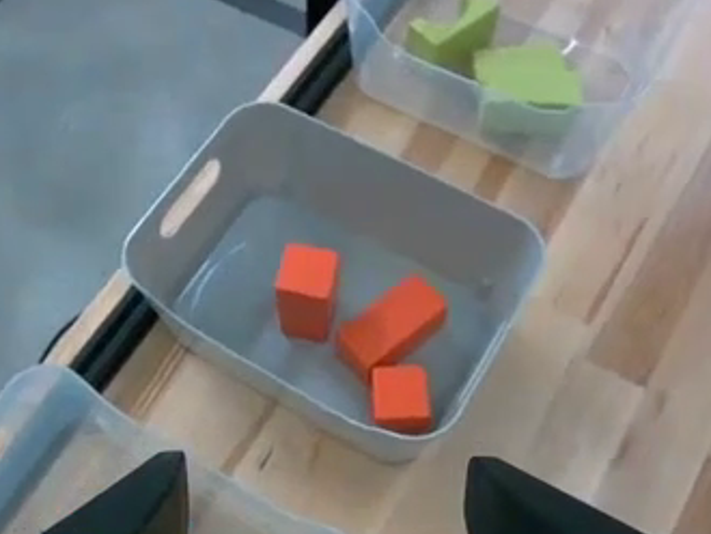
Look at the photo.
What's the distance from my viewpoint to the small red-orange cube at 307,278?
37.5 cm
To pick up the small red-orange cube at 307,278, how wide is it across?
3.3 cm
